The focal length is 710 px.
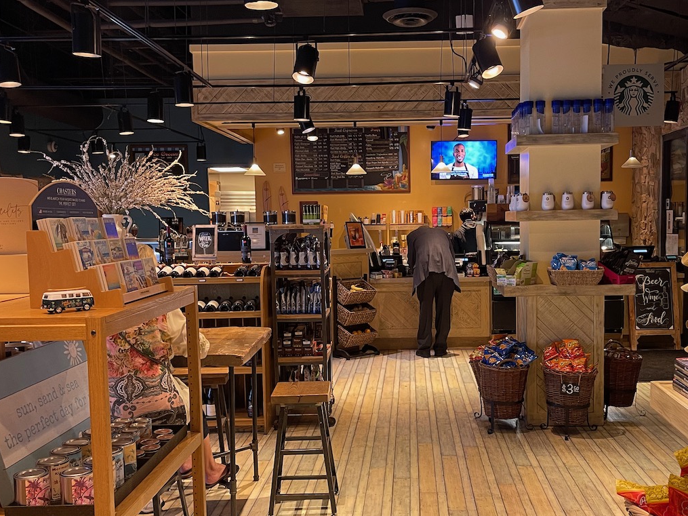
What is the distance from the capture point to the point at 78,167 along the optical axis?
631 centimetres

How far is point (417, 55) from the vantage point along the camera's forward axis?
11.5m

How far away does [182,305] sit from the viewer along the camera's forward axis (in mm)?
2522

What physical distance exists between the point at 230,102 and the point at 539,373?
753 cm

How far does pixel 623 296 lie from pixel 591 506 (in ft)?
16.0

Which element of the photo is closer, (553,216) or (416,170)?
(553,216)

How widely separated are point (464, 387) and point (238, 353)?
3.76 meters

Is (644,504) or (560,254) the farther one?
(560,254)

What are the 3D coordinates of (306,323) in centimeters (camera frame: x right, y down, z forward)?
(-32, 58, 619)

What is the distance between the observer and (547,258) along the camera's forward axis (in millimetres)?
5757

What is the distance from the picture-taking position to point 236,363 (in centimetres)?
390

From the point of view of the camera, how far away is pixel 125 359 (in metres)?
3.28

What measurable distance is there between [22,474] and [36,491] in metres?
0.06

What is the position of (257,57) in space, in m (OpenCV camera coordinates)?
(-1.38, -3.22, 11.69)

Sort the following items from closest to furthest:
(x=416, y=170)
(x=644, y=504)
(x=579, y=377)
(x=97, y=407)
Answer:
(x=97, y=407) < (x=644, y=504) < (x=579, y=377) < (x=416, y=170)

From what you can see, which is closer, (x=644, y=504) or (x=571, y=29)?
(x=644, y=504)

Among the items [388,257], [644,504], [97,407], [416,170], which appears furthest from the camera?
[416,170]

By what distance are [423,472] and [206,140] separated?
1218cm

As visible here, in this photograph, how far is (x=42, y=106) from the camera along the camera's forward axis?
1314cm

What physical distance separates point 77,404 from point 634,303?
7.46 metres

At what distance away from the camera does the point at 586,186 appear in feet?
18.6

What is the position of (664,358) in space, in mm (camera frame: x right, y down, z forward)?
(3824, 1194, 8142)

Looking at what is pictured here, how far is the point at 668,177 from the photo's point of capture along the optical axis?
11.8 meters
